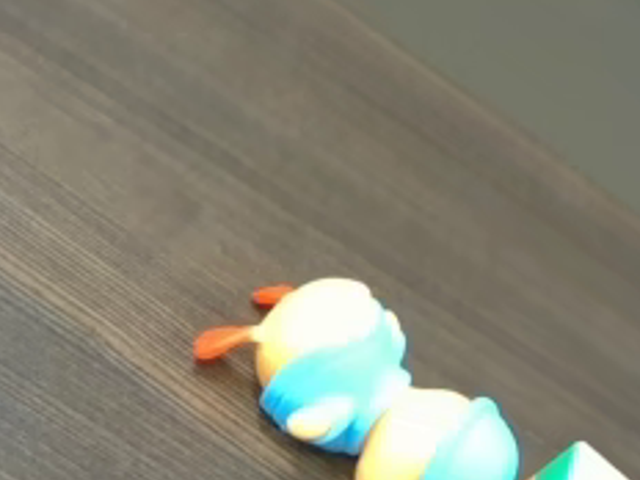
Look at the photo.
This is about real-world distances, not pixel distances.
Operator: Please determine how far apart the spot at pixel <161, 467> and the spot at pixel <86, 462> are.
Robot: 2.5 centimeters
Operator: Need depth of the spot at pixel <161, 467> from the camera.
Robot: 29.1 centimeters
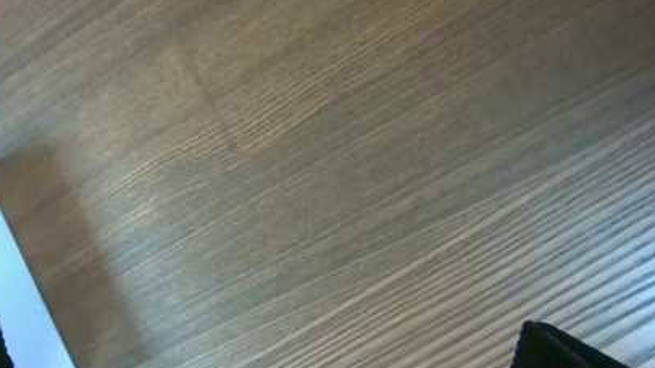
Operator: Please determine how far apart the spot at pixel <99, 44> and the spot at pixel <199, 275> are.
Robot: 18.4 centimeters
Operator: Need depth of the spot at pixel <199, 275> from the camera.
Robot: 36.7 centimeters
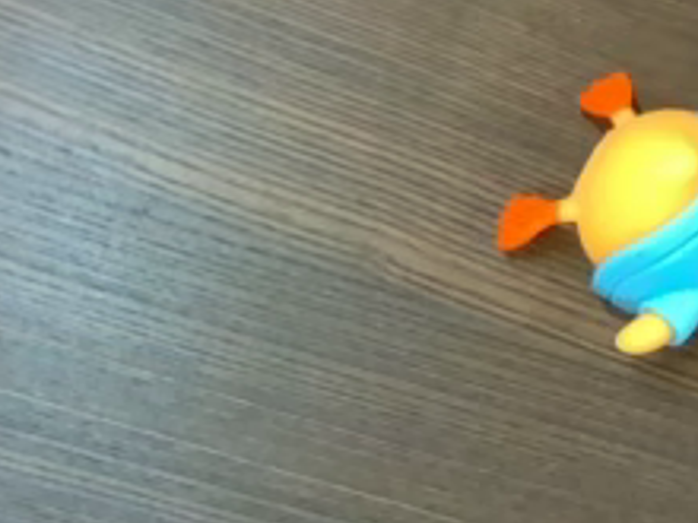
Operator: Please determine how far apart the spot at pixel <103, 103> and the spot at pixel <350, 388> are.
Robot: 10.4 centimeters
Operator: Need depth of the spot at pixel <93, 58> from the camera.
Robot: 30.8 centimeters
